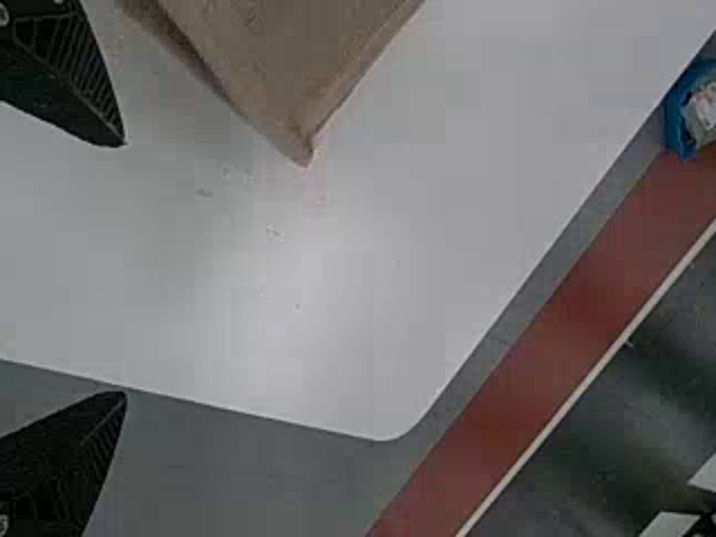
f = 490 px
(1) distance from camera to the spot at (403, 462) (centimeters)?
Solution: About 215.5 centimeters.
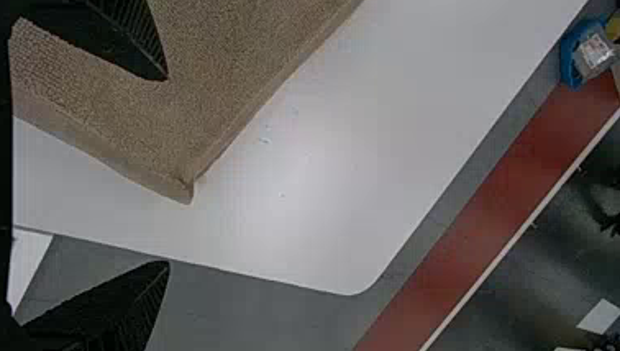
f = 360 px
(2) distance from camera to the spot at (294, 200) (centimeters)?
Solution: About 35.9 centimeters.
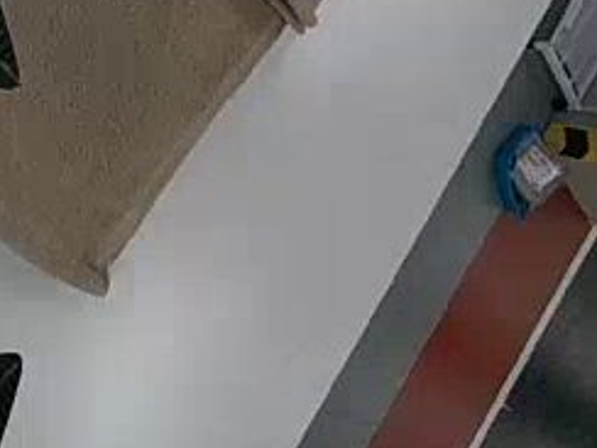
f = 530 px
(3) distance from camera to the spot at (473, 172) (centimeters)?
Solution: About 206.3 centimeters.
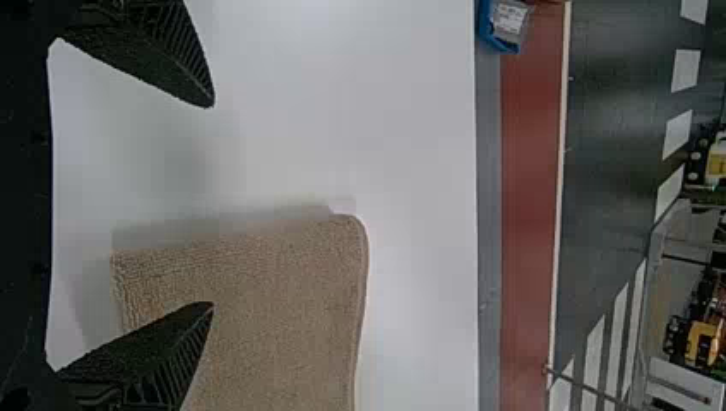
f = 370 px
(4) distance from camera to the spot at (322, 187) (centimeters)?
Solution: About 31.5 centimeters.
